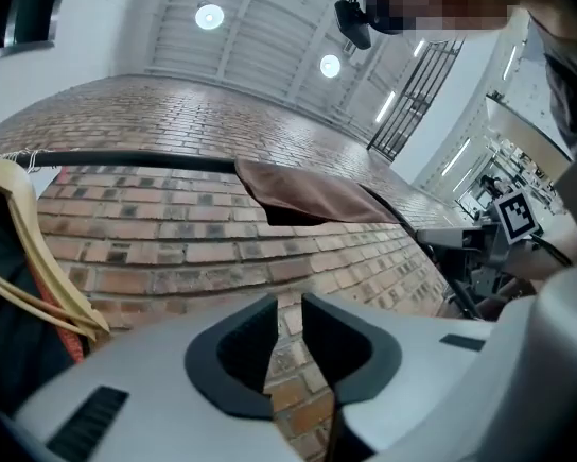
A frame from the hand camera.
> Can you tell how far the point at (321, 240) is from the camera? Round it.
53 cm
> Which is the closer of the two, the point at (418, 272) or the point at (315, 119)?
The point at (418, 272)
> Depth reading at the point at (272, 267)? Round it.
39 cm
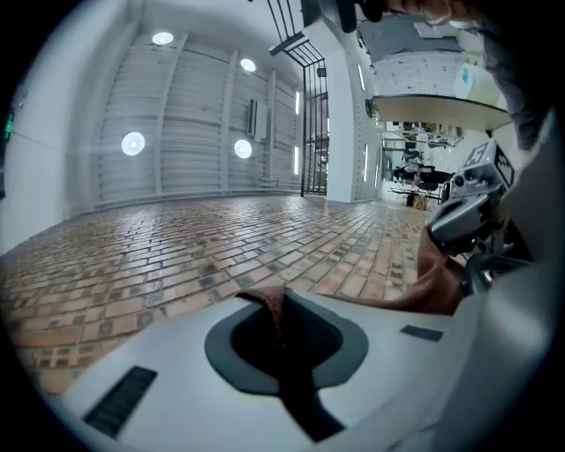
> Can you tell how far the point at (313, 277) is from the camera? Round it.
40 cm
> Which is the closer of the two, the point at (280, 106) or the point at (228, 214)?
The point at (228, 214)
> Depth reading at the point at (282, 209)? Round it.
160 cm
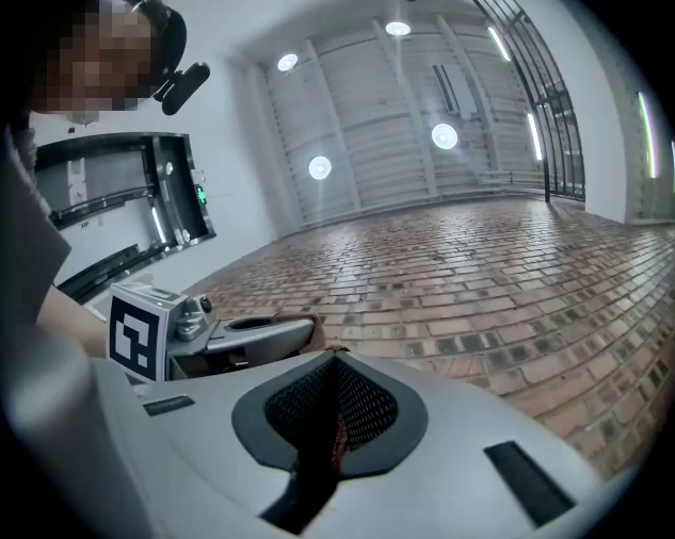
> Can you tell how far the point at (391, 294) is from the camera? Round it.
59 cm
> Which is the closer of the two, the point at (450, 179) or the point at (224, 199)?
The point at (224, 199)
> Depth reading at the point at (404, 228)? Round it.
150 cm
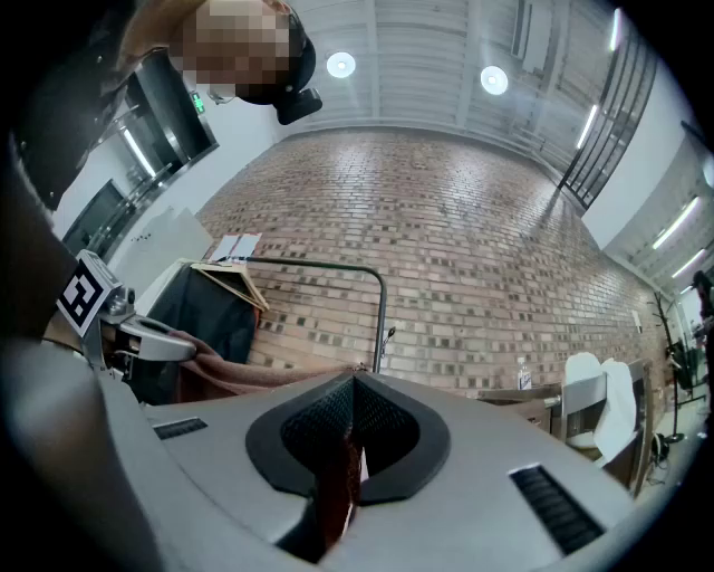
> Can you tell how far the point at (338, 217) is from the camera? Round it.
124 cm
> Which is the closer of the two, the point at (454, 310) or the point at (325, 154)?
The point at (454, 310)
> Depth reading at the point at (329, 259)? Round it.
104 cm
